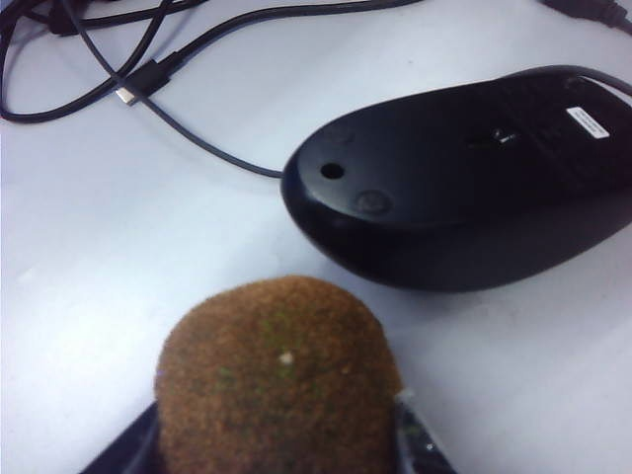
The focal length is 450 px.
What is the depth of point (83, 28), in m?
0.231
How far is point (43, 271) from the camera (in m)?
0.175
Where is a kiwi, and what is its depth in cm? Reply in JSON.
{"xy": [277, 379], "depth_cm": 8.3}
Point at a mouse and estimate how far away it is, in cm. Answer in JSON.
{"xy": [470, 187], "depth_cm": 10.9}
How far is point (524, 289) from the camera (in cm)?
13.3
